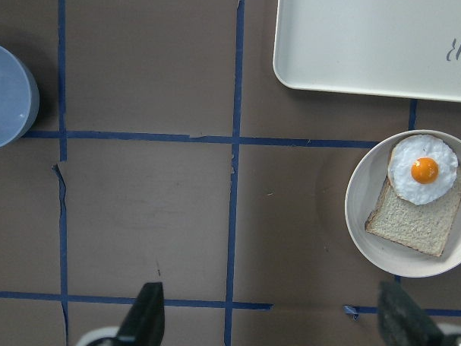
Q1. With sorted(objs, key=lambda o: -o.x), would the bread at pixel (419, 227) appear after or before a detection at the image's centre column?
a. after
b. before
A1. b. before

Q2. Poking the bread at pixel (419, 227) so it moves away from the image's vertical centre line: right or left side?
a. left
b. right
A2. a. left

